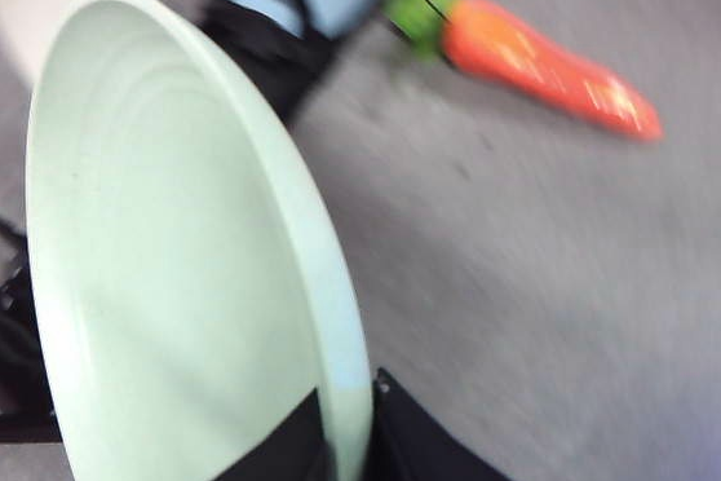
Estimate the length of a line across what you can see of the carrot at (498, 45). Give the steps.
Physical size ≈ 18.5 cm
Endpoints: (388, 0), (653, 109)
Size in pixels = √((653 - 388)² + (109 - 0)²) = 287 px
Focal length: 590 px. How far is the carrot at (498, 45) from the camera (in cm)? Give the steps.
Distance from the camera = focal length · physical size / size in pixels = 590 · 18.5 / 287 = 38.0 cm
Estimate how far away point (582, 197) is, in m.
0.348
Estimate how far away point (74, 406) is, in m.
0.220
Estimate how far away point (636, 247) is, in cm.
33.2
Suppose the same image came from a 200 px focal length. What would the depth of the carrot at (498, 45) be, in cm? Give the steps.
Distance from the camera = focal length · physical size / size in pixels = 200 · 18.5 / 287 = 12.9 cm
